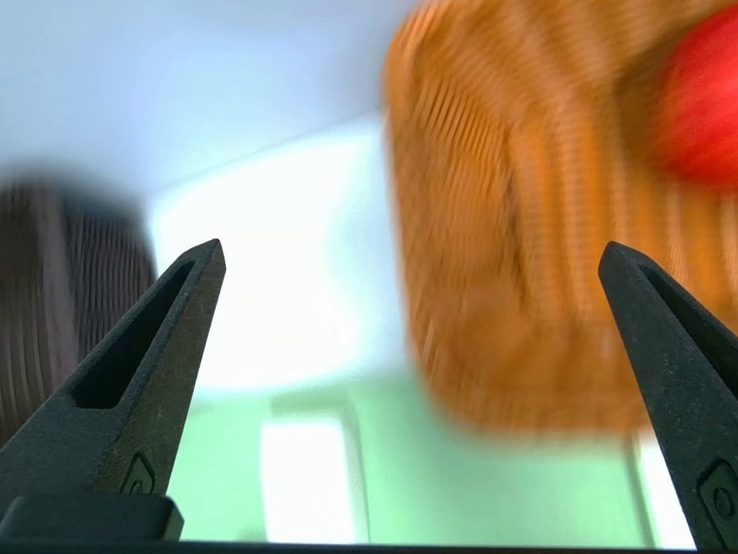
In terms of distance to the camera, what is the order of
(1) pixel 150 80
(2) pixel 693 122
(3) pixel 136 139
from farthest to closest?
1. (3) pixel 136 139
2. (1) pixel 150 80
3. (2) pixel 693 122

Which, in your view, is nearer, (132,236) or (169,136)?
(169,136)

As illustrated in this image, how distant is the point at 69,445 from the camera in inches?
2.60

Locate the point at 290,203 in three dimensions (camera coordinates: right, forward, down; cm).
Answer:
(-5.7, 36.5, -5.4)

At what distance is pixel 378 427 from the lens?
0.31 m

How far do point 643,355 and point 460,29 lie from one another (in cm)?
19.3

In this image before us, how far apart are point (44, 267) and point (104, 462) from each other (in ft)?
0.98

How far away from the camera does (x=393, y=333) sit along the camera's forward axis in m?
0.32

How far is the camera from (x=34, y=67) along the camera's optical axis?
252 millimetres

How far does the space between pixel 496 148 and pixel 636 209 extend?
0.08 metres

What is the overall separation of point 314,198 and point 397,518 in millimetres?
218

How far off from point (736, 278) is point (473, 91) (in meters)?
0.16

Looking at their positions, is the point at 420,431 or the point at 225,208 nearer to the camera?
the point at 420,431

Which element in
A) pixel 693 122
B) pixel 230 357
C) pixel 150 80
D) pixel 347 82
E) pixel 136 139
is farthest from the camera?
pixel 230 357

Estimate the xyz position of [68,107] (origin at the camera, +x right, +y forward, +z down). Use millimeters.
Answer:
(-176, 290, -99)

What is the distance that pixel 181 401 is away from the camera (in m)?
0.09

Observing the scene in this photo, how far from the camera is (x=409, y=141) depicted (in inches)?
9.05

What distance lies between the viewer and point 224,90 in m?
0.29

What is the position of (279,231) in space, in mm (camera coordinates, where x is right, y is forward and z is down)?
(-66, 366, -34)

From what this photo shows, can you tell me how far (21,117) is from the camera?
11.52 inches

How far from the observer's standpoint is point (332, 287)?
0.34 meters

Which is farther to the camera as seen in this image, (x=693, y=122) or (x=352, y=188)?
(x=352, y=188)

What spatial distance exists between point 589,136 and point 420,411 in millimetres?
186
